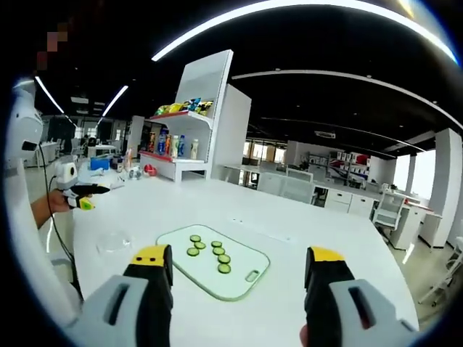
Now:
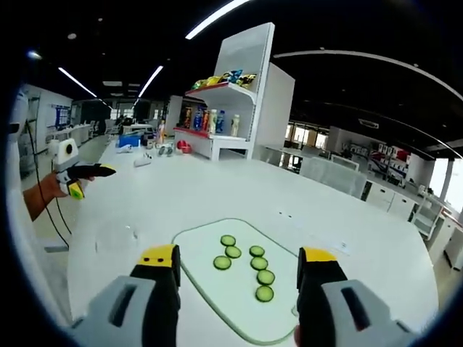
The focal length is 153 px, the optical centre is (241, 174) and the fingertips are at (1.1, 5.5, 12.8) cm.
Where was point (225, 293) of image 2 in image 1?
[197, 269]
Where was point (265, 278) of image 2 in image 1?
[224, 259]
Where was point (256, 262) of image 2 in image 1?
[216, 250]
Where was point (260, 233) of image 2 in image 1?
[218, 233]
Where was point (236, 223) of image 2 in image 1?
[200, 227]
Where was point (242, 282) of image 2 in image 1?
[207, 262]
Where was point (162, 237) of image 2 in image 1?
[148, 240]
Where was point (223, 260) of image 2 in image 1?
[194, 250]
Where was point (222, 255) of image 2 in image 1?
[192, 247]
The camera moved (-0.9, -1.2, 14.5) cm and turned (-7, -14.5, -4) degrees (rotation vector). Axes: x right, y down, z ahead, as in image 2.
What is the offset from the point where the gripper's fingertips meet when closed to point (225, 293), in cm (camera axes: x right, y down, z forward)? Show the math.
Same point in image 1: (197, 269)
Lens distortion: too large to triangulate
Depth ≈ 18.2 cm
Right of the camera ≈ -2.4 cm
Down from the camera ≈ 18.3 cm
From the fingertips = (right, down, depth) - fingertips = (-2.4, 18.3, 18.2) - (1.1, 5.5, 12.8) = (-3.5, 12.8, 5.4) cm
Between the fingers? no
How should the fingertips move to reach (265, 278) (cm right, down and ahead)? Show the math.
Same point in image 1: (224, 259)
Lens distortion: too large to triangulate
Depth ≈ 21.6 cm
Right of the camera ≈ 4.3 cm
Down from the camera ≈ 17.8 cm
From the fingertips = (right, down, depth) - fingertips = (4.3, 17.8, 21.6) - (1.1, 5.5, 12.8) = (3.2, 12.3, 8.8) cm
Between the fingers? no
